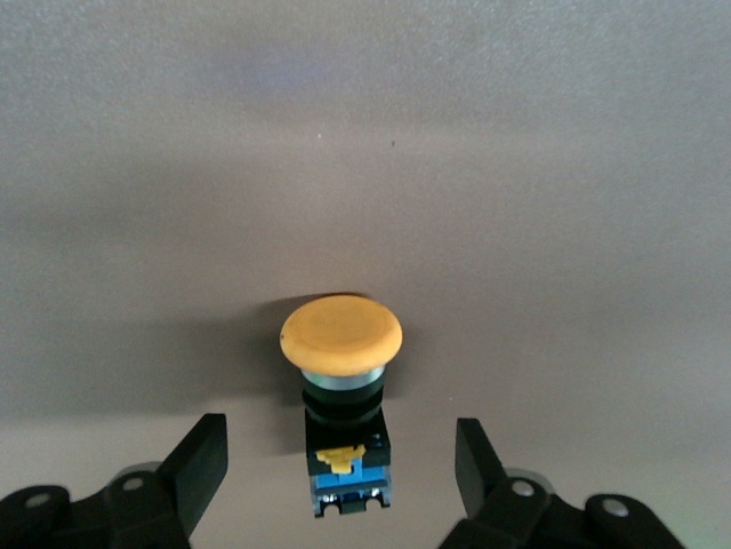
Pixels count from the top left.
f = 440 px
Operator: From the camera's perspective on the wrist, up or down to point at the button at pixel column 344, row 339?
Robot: Head up to aim at the button at pixel column 344, row 339.
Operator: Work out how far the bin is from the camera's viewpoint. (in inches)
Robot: The camera can't see the bin from here.
